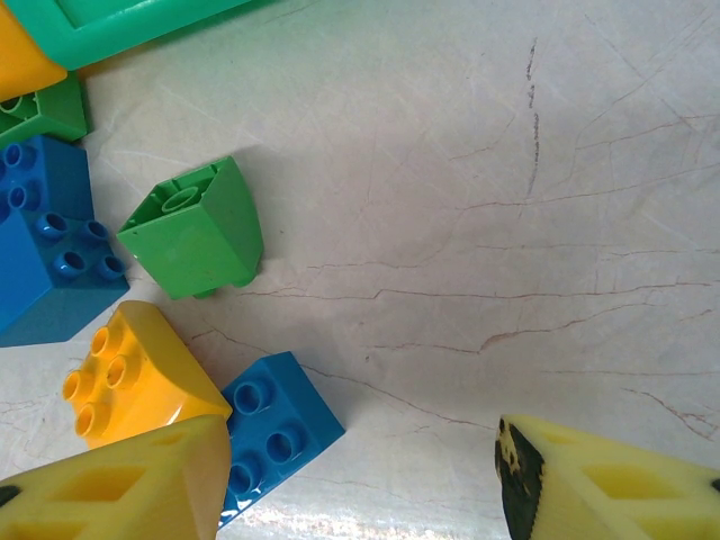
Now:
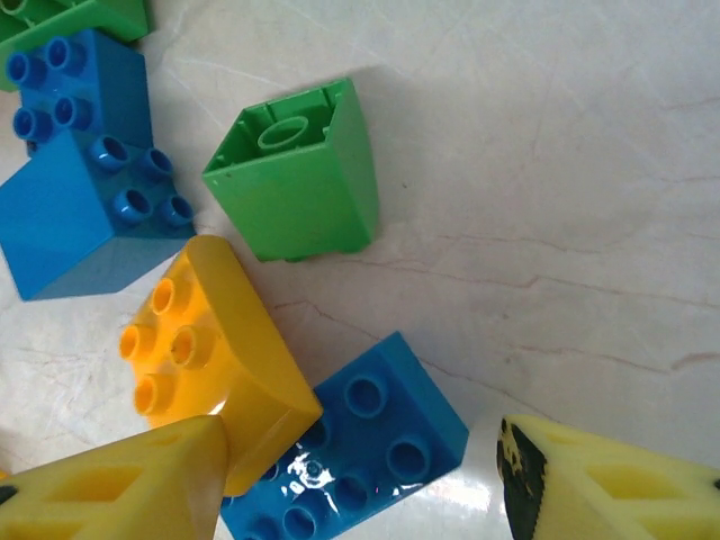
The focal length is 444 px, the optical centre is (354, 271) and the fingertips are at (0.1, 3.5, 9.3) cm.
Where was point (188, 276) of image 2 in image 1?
[120, 323]
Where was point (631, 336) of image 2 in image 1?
[451, 328]
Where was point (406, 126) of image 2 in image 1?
[279, 187]
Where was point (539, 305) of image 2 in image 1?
[385, 311]
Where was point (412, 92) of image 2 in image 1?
[282, 162]
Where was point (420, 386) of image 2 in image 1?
[296, 387]
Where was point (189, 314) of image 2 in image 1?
[121, 349]
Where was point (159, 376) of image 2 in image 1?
[96, 403]
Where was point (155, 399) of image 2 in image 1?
[93, 421]
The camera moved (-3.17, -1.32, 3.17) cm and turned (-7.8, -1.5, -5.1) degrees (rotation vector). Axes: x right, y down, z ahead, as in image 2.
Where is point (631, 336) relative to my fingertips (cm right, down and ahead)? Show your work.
Match in image 1: (451, 328)
Lens distortion: small
Corrected for the turn = (451, 328) rotated by (7.8, 1.5, 5.1) degrees = (460, 276)
Shift in x = 460 - 631 = -171 px
Pixels from centre = 460 - 354 = 106 px
Depth = (focal length * move right - pixels from centre * move ahead) / shift = (444 * (-3.17) - 106 * 3.17) / (-171) = (-1407.48 - 336.02) / (-171) = -1743.5 / (-171) = 10.2 cm
Right of the camera = (x - centre x) * depth / focal length = (631 - 354) * 10.2 / 444 = 6.4 cm
Down from the camera = (y - centre y) * depth / focal length = (336 - 271) * 10.2 / 444 = 1.5 cm
From the fingertips = (right, down, depth) - fingertips = (6.4, 1.5, 10.2) - (0.1, 3.5, 9.3) = (6.3, -2.0, 0.9) cm
Between the fingers? no
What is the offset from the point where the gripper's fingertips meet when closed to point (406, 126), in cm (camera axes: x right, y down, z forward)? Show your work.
Match in image 1: (279, 187)
Lens distortion: small
Corrected for the turn = (279, 187) rotated by (7.8, 1.5, 5.1) degrees = (299, 117)
Shift in x = 299 - 406 = -107 px
Pixels from centre = 299 - 354 = -55 px
Depth = (focal length * move right - pixels from centre * move ahead) / shift = (444 * (-3.17) - (-55) * 3.17) / (-107) = (-1407.48 - (-174.35)) / (-107) = -1233.13 / (-107) = 11.5 cm
Right of the camera = (x - centre x) * depth / focal length = (406 - 354) * 11.5 / 444 = 1.3 cm
Down from the camera = (y - centre y) * depth / focal length = (126 - 271) * 11.5 / 444 = -3.8 cm
From the fingertips = (right, down, depth) - fingertips = (1.3, -3.8, 11.5) - (0.1, 3.5, 9.3) = (1.2, -7.3, 2.2) cm
Between the fingers? no
